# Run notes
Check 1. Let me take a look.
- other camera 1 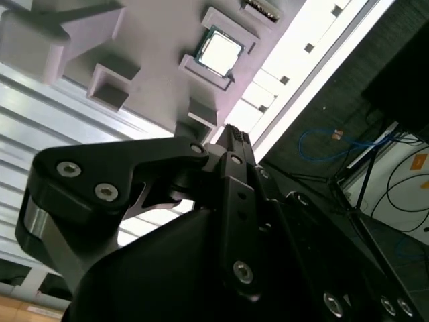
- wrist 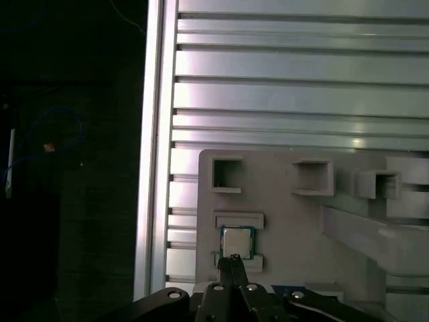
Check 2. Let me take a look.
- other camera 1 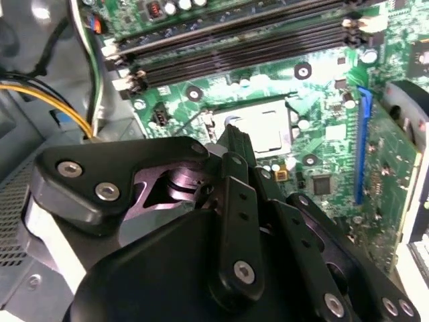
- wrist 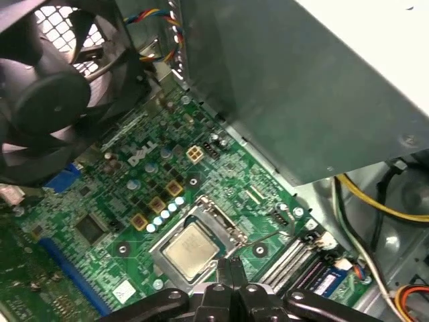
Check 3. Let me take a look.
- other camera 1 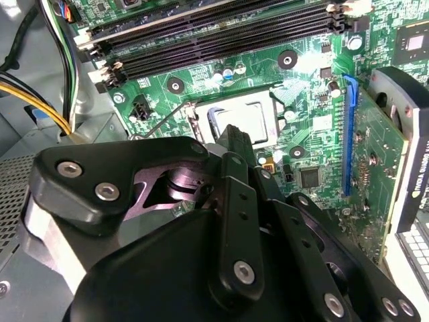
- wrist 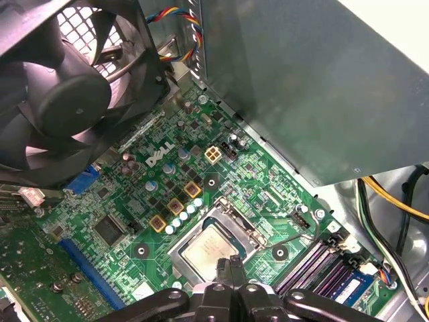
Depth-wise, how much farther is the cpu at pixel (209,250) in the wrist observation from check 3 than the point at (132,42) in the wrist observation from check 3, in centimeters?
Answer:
5.6 cm, approximately.
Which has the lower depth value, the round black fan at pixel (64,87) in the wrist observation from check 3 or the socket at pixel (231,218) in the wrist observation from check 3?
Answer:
Pretty sure it's the round black fan.
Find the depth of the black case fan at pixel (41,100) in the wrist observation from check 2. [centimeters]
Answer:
Maybe 11.3 cm.
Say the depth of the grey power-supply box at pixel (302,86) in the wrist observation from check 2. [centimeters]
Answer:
Around 11.9 cm.
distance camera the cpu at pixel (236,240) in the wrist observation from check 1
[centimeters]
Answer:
It's about 29.2 cm away.
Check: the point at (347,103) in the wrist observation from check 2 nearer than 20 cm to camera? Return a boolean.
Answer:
True
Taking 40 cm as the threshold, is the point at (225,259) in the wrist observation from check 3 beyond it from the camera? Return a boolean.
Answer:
False
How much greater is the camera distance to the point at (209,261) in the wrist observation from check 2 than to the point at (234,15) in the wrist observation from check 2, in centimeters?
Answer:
About 8.2 cm further away.
